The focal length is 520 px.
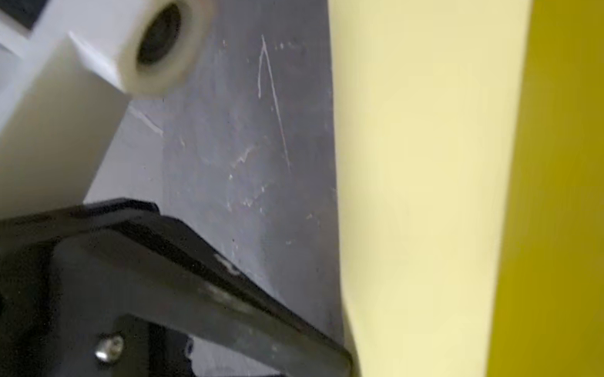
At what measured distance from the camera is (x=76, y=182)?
17.5 cm

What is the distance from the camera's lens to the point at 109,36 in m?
0.145

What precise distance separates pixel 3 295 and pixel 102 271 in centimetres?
2.0

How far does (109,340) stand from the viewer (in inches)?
5.77

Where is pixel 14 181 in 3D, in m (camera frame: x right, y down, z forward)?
(-0.071, 0.000, 0.157)

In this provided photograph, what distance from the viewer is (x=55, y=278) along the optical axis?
143 millimetres

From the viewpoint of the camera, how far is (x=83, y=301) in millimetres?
144

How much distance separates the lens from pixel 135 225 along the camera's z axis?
0.172 m

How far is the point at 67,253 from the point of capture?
14.3 centimetres

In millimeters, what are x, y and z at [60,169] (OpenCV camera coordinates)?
(-64, -3, 167)

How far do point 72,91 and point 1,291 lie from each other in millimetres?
52

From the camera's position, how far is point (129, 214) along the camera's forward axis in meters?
0.182

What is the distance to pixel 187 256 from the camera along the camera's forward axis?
0.546 feet

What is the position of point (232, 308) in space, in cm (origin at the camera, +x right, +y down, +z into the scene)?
(-1.8, 3.1, 14.7)
